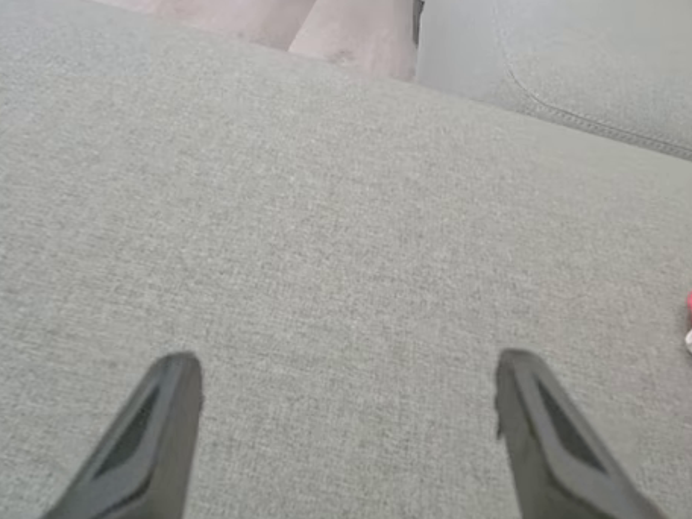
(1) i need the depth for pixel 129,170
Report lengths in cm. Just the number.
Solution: 29.5
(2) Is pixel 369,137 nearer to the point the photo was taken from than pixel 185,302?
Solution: No.
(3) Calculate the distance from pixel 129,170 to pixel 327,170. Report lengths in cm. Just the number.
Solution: 8.5
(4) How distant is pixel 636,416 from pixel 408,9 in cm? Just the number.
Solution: 205.8
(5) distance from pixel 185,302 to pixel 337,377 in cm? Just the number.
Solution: 5.5
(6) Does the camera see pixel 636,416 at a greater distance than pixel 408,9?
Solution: No.
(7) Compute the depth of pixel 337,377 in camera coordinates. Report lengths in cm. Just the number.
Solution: 23.0
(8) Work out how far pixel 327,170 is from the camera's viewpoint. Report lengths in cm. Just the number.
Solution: 33.0
